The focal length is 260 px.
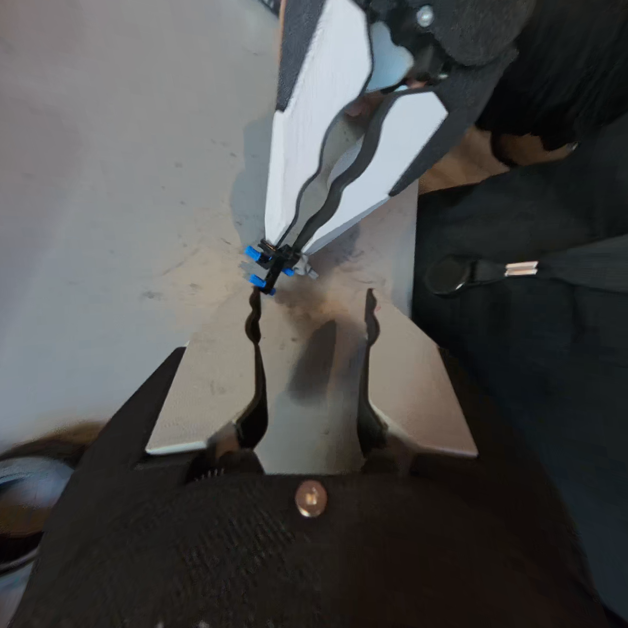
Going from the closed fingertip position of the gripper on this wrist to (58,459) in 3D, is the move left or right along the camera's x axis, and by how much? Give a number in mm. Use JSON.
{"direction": "left", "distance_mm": 95}

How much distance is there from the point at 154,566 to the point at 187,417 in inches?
1.21

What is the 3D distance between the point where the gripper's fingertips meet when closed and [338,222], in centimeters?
3.8

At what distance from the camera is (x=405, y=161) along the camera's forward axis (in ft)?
0.409

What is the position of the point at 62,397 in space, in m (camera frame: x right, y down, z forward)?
(-0.112, 0.037, 0.117)

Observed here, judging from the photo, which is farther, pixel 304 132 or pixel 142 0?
pixel 142 0

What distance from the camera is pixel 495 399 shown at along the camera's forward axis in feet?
0.553

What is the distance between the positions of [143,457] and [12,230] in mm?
133

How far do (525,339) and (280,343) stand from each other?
15.2 centimetres

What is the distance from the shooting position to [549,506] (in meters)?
0.052

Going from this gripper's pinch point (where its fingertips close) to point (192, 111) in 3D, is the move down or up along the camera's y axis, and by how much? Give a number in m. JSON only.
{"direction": "up", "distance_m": 0.112}

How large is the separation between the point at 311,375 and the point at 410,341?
3.62 inches

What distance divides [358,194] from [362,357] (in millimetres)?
112

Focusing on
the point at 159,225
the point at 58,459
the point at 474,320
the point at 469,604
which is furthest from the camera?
the point at 474,320

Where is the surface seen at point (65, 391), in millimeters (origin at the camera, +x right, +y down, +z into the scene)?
(-111, 35, 118)

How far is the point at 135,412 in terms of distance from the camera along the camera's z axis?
0.070m

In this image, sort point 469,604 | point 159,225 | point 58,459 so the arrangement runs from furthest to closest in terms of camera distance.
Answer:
point 159,225 → point 58,459 → point 469,604

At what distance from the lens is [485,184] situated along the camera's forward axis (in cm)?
21.8

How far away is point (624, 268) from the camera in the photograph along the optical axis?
135 millimetres

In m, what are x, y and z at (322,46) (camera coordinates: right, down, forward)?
(0.003, -0.100, 0.098)

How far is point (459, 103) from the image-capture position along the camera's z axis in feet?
0.380

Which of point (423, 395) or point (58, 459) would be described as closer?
point (423, 395)

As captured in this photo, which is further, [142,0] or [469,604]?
[142,0]

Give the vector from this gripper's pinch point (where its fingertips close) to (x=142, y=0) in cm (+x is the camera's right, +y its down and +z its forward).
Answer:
(-10.5, -17.8, 1.0)

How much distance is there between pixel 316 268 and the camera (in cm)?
18.7

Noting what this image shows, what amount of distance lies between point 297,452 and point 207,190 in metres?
0.170

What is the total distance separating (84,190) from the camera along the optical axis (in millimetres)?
133
